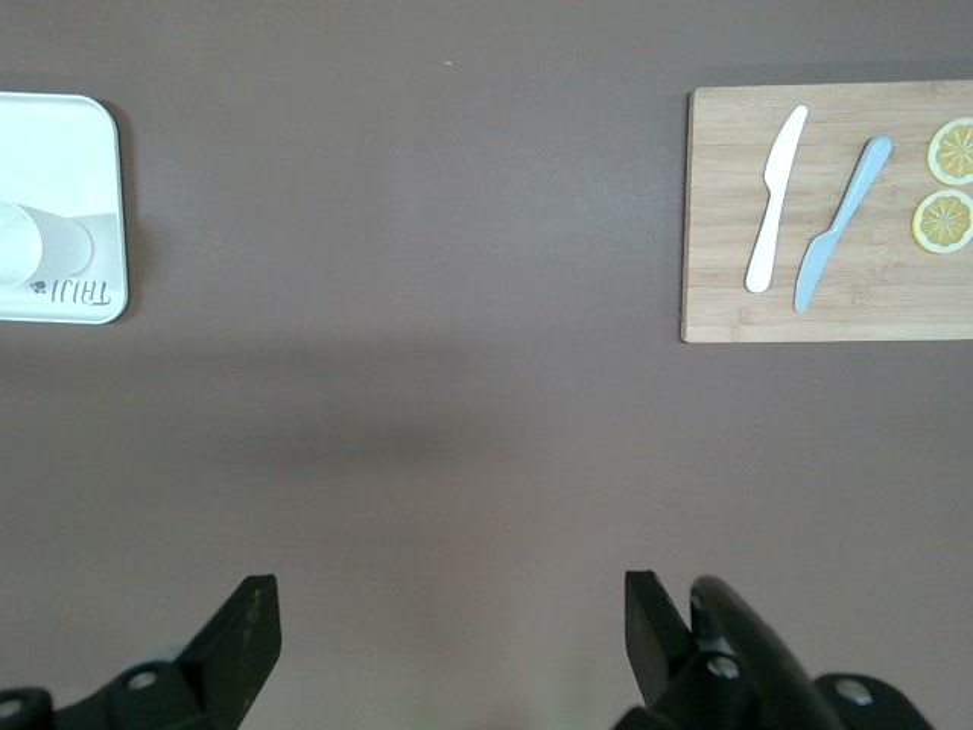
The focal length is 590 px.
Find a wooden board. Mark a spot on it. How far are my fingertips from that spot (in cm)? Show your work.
Where the fingertips would meet: at (451, 581), depth ≈ 16.4 cm
Wooden board: at (884, 289), depth ≈ 56.8 cm
Ahead = object depth - fingertip depth = 56.8 - 16.4 = 40.4 cm
Right of the fingertips ≈ 39.5 cm
Down from the fingertips ≈ -13.6 cm
Total distance = sqrt(ahead^2 + right^2 + down^2) = sqrt(40.4^2 + 39.5^2 + (-13.6)^2) = 58.1 cm
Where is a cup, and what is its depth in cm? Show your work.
Pixel: (46, 244)
Edges: (46, 212), (46, 279)
Apparent size = 279 - 212 = 67 px
Physical size ≈ 6.1 cm
Distance = focal length * physical size / apparent size = 590 * 6.1 / 67 = 53.7 cm
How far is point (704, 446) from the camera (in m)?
0.612
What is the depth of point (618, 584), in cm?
64.1
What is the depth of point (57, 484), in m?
0.638
